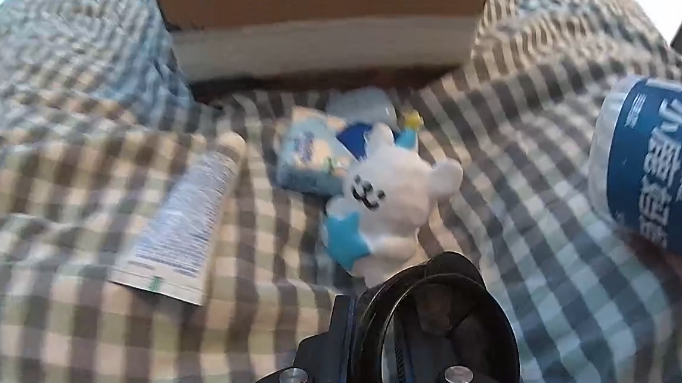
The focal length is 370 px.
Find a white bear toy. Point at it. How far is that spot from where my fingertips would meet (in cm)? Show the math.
Where the fingertips would meet: pixel (370, 310), depth ~ 13.1 cm
White bear toy: pixel (390, 191), depth ~ 15.5 cm
Forward = object depth - fingertip depth = 15.5 - 13.1 = 2.4 cm
Right of the fingertips ~ 0.8 cm
Down from the fingertips ~ -4.5 cm
Distance = sqrt(forward**2 + right**2 + down**2) = sqrt(2.4**2 + 0.8**2 + (-4.5)**2) = 5.2 cm
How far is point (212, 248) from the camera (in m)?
0.127
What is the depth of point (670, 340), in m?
0.093
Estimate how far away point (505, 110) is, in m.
0.239
